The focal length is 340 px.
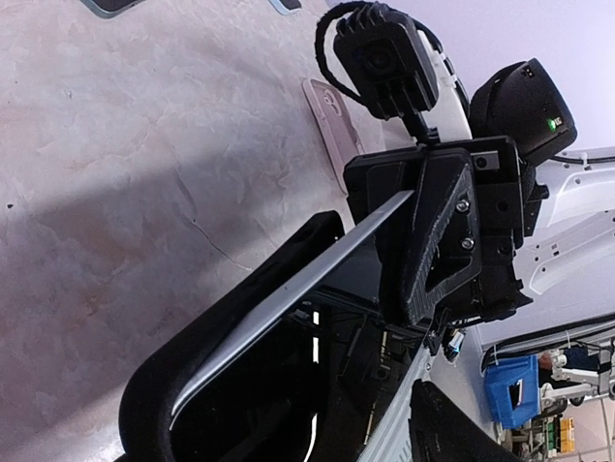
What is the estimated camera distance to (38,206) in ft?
0.440

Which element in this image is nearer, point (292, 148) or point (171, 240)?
point (171, 240)

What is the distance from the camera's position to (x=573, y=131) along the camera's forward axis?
164mm

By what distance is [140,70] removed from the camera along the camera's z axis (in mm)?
206

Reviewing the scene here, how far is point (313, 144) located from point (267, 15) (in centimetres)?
19.1

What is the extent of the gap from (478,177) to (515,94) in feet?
0.270

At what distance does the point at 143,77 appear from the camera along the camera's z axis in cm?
20.7

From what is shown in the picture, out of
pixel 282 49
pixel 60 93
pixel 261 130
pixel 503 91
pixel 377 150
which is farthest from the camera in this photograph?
pixel 377 150

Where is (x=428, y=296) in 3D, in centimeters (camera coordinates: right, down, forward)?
(4.8, 2.6, 12.8)

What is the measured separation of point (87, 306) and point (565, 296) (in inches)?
31.23

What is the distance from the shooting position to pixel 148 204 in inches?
7.42

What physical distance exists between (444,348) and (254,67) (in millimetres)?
470

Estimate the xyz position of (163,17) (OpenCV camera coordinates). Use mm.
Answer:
(-123, -182, 235)

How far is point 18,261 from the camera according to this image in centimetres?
12.0

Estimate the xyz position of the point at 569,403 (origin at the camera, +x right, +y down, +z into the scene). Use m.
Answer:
(2.395, 1.571, 2.195)

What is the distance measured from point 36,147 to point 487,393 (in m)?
0.845

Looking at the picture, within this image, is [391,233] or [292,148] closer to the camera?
[391,233]

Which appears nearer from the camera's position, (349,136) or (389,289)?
(389,289)

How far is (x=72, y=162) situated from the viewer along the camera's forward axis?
0.155 meters

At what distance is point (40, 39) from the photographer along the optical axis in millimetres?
145

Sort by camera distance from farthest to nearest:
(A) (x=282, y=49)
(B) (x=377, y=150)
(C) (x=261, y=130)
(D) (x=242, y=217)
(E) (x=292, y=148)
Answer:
(B) (x=377, y=150) → (A) (x=282, y=49) → (E) (x=292, y=148) → (C) (x=261, y=130) → (D) (x=242, y=217)

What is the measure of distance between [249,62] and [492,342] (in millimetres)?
749

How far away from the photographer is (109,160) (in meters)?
0.175
